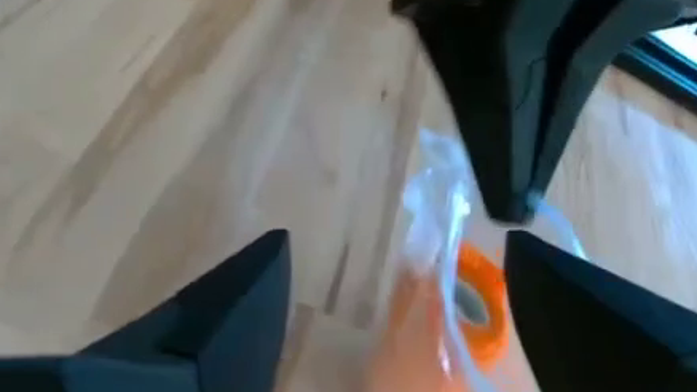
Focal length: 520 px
Q1. Between the spot at pixel (x=101, y=180) and the spot at pixel (x=374, y=18), which is nearer the lens?
A1. the spot at pixel (x=101, y=180)

Q2. Between the spot at pixel (x=166, y=115) and the spot at pixel (x=520, y=282), which is nearer the lens?
A2. the spot at pixel (x=520, y=282)

Q3. Between the spot at pixel (x=490, y=238) and the spot at pixel (x=109, y=308), which is nearer the lens?
A3. the spot at pixel (x=109, y=308)

Q4. what is distance between the spot at pixel (x=109, y=308) and the spot at pixel (x=101, y=180)
(in cm)
A4. ~6.6 centimeters

Q5. does the camera sit more than 40 centimeters from the spot at pixel (x=203, y=207)
(Y/N)
A5. N

